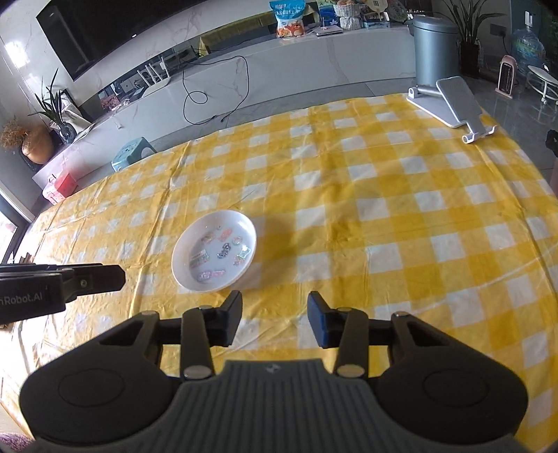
> Where in the image do you see a white folding stand, and how far from the camera (in mm)?
column 450, row 104, 254 mm
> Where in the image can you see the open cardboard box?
I can't spot any open cardboard box.
